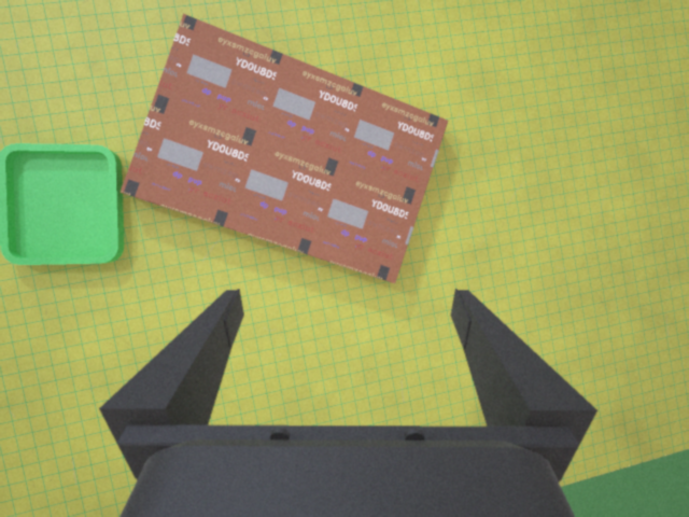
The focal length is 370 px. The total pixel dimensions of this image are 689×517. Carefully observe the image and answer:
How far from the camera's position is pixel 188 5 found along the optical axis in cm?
31.4

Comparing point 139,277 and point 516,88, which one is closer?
point 139,277

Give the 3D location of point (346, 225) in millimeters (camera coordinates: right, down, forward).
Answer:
(1, -28, 314)

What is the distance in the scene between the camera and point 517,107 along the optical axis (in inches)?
13.98

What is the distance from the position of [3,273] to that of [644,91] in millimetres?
615

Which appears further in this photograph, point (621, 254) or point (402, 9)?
point (621, 254)

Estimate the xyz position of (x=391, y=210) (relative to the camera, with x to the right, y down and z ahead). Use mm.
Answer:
(41, -42, 319)

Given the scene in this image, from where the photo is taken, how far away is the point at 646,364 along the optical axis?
0.377 metres

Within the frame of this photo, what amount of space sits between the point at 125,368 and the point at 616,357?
467 mm

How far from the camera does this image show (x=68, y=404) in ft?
1.003

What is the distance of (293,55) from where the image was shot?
326 millimetres

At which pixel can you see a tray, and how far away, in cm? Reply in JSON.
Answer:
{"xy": [60, 204], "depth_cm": 30.0}

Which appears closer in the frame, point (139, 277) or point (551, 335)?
point (139, 277)

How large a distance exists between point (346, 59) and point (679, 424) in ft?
1.641

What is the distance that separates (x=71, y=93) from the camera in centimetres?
30.3

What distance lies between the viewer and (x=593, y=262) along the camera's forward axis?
36.8cm

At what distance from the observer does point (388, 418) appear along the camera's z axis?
342mm

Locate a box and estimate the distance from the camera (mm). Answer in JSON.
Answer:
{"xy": [284, 152], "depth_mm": 306}

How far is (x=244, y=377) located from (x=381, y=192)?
0.203m
